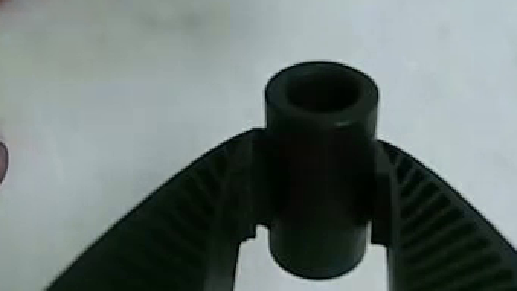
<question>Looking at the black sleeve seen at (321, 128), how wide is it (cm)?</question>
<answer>2.1 centimetres.</answer>
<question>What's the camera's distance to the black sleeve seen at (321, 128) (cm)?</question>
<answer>11.6 centimetres.</answer>
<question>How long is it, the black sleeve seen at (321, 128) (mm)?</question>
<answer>43 millimetres.</answer>
